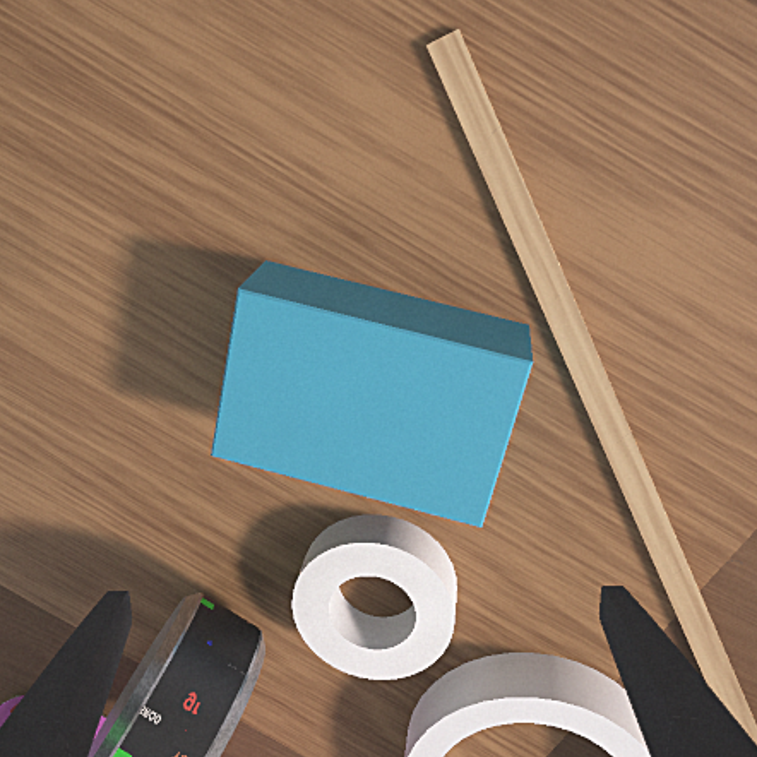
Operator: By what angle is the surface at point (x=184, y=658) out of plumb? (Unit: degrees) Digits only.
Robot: 18
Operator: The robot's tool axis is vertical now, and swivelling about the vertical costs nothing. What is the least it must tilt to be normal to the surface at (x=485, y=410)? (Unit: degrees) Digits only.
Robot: 0
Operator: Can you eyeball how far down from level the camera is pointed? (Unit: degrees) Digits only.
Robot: 67
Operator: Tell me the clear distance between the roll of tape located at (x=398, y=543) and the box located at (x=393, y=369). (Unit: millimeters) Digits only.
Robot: 26
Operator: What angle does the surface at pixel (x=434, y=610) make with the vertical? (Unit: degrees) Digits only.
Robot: 90
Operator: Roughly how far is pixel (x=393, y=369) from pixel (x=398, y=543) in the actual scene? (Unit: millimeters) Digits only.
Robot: 76
